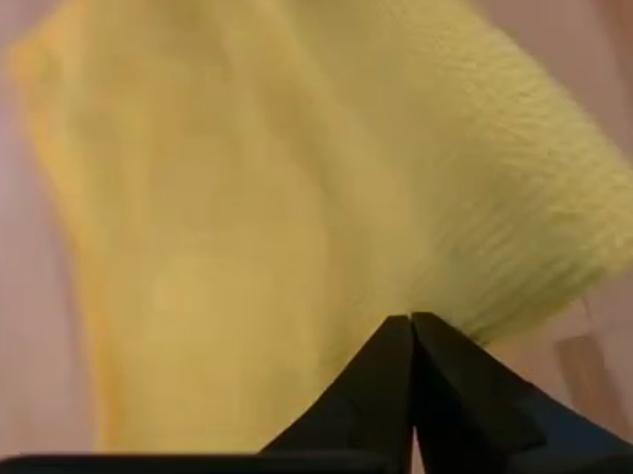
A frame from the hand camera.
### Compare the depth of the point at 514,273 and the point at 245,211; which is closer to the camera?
The point at 514,273

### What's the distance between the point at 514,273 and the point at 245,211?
6.5 cm

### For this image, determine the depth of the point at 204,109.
15.3 cm

